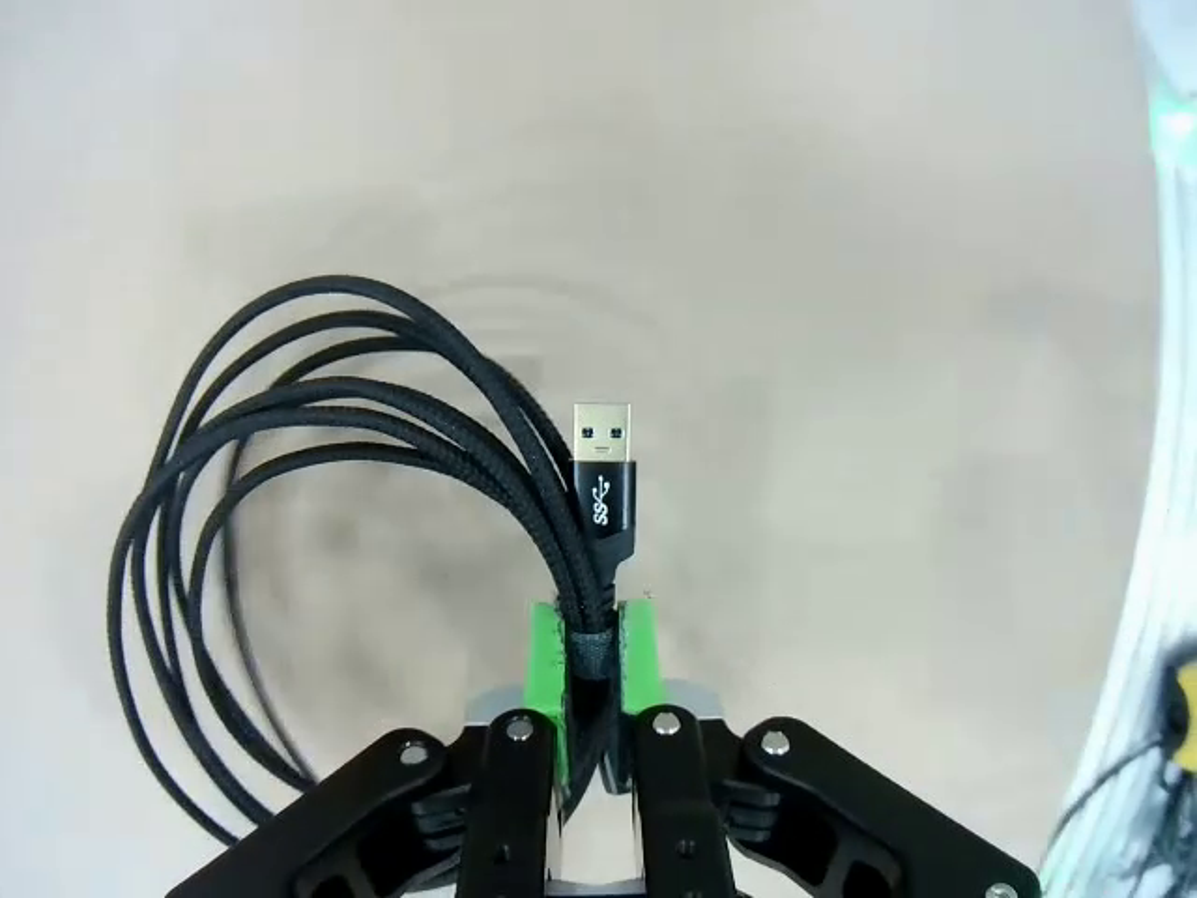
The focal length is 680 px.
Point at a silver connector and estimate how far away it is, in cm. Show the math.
Pixel: (601, 421)
Opposite edges: (575, 432), (629, 432)
Apparent size = 629 − 575 = 54 px
True size ≈ 1.1 cm
Depth = focal length × true size ÷ apparent size = 680 × 1.1 ÷ 54 = 13.9 cm
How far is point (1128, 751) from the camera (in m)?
0.381
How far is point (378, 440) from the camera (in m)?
0.196
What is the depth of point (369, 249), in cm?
19.1
